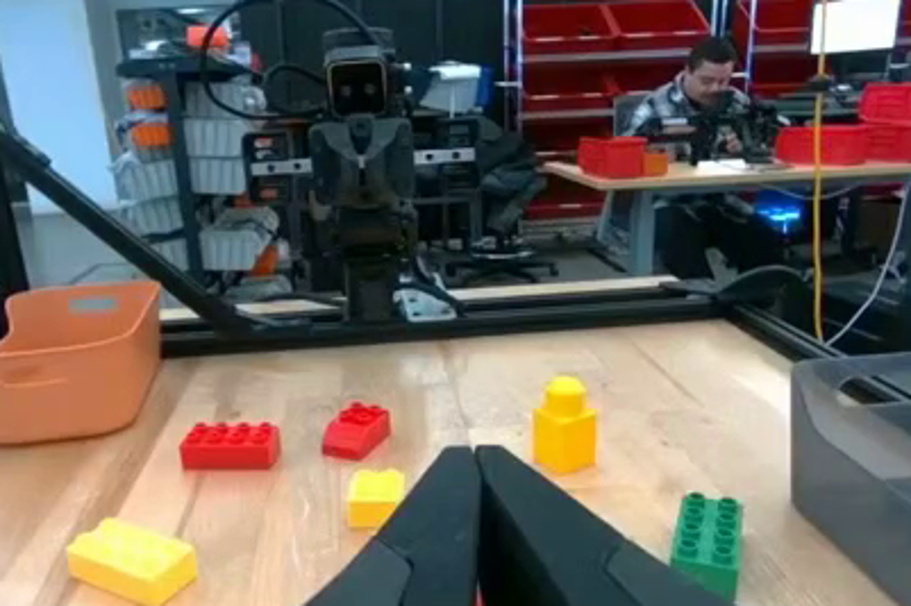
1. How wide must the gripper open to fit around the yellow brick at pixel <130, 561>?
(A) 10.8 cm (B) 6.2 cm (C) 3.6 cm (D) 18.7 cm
C
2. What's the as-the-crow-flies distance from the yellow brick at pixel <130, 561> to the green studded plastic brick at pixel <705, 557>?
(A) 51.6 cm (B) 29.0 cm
B
